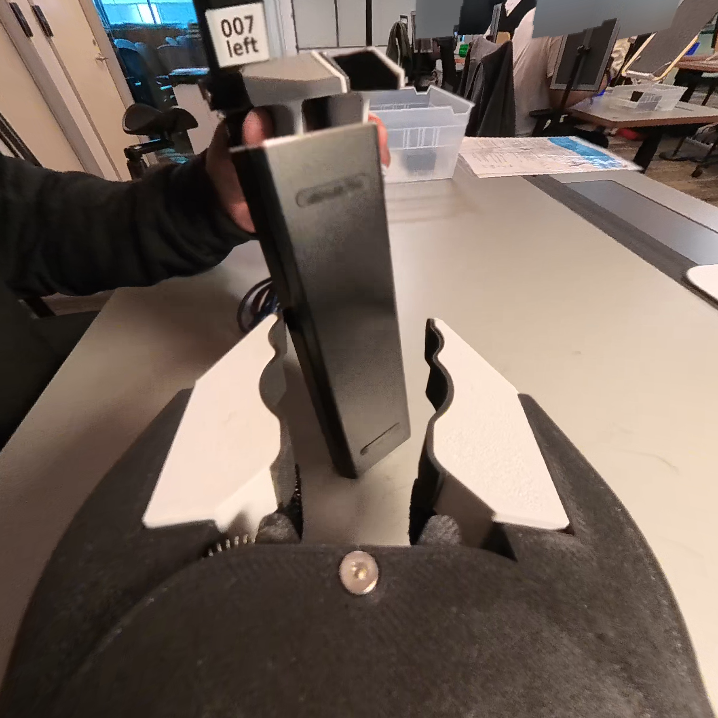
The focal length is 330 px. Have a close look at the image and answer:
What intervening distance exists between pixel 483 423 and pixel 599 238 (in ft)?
1.41

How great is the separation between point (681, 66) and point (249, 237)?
5.39 metres

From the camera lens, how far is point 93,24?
2.74 meters

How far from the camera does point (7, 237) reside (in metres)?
0.29

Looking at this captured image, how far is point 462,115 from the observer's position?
18.22 inches

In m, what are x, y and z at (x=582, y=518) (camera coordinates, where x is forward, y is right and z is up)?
(0.064, 0.043, -0.031)

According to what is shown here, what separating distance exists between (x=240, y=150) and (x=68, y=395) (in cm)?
24.7

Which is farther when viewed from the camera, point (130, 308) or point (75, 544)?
point (130, 308)

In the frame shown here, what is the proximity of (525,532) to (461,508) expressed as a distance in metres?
0.01

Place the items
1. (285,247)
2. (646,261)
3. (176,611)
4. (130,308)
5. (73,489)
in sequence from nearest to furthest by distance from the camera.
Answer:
(176,611) < (285,247) < (73,489) < (130,308) < (646,261)

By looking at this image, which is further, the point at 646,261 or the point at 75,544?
the point at 646,261

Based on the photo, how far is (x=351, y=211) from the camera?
0.374 ft

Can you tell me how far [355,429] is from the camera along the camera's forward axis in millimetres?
161

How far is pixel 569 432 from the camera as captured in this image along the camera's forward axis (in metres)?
0.21

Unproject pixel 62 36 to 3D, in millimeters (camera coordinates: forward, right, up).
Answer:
(2340, -2217, 2420)

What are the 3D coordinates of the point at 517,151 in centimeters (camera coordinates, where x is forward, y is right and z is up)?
(62.4, 31.0, 41.0)

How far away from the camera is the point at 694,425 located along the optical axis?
0.21m

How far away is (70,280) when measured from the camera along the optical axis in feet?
1.06

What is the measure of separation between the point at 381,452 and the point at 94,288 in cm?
34.9

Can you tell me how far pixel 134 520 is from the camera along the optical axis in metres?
0.06

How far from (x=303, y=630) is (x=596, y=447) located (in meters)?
0.22

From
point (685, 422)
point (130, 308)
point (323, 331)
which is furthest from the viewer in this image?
point (130, 308)

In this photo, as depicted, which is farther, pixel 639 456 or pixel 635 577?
pixel 639 456
